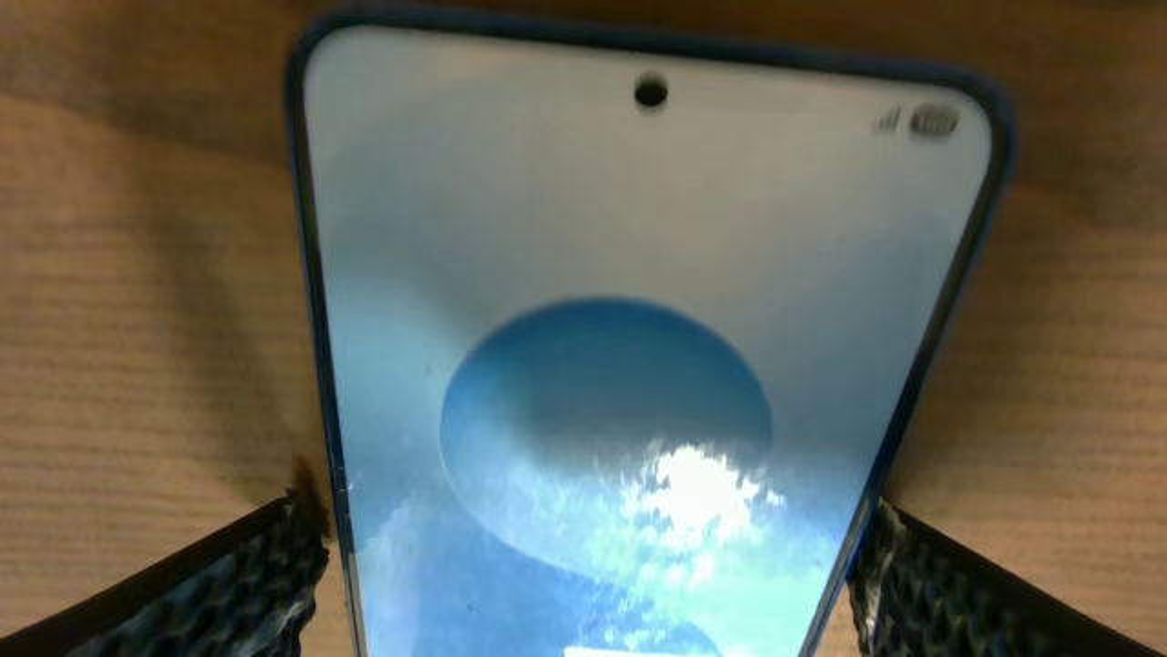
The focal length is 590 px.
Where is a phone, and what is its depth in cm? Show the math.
Pixel: (620, 274)
Endpoints: (314, 331), (941, 331)
Size in the image = 941 - 314 = 627 px
Physical size ≈ 7.8 cm
Distance = focal length · physical size / size in the image = 590 · 7.8 / 627 = 7.3 cm
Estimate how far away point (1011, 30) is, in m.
0.062
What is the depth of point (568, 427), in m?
0.078
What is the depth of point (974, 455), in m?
0.086
